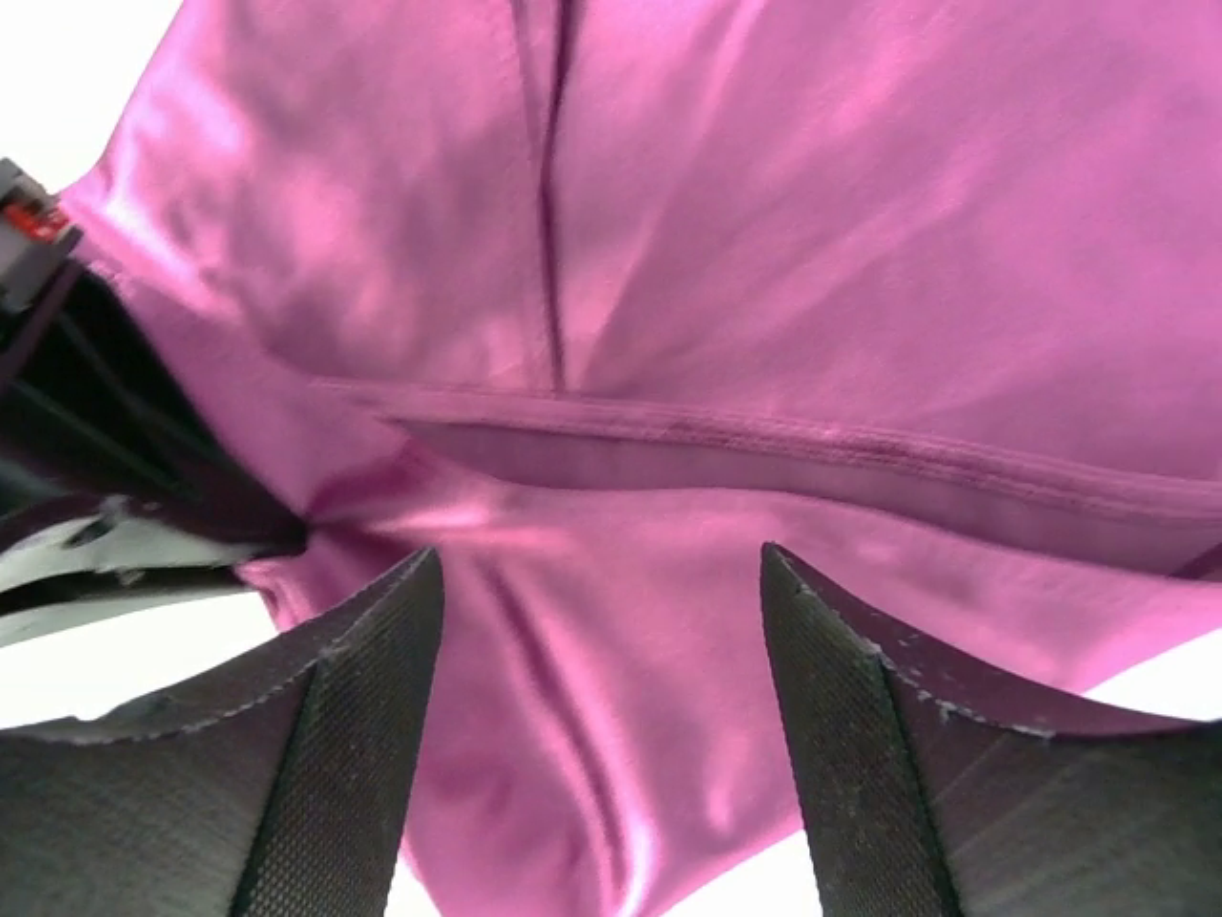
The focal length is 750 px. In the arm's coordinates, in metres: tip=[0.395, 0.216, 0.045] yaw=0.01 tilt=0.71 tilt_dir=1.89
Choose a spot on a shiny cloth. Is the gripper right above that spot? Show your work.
Shiny cloth: at (764, 247)
Going straight down, the gripper lands at: (633, 521)
Offset right in the picture ~ 0.029 m
Offset up in the picture ~ 0.063 m
Picture right, in the arm's axes = (cos(yaw), sin(yaw)) = (cos(0.01), sin(0.01)) = (1.000, 0.010)
Picture up, in the arm's axes = (-sin(yaw), cos(yaw)) = (-0.010, 1.000)
Move = offset right * picture right + offset up * picture up = 0.029 * (1.000, 0.010) + 0.063 * (-0.010, 1.000) = (0.028, 0.063) m
New position = tip + move = (0.395, 0.216) + (0.028, 0.063) = (0.423, 0.279) m
Length of the move = sqrt(0.028**2 + 0.063**2) = 0.069 m
Lined up (within 0.02 m)? 0.069 >= 0.02, so no
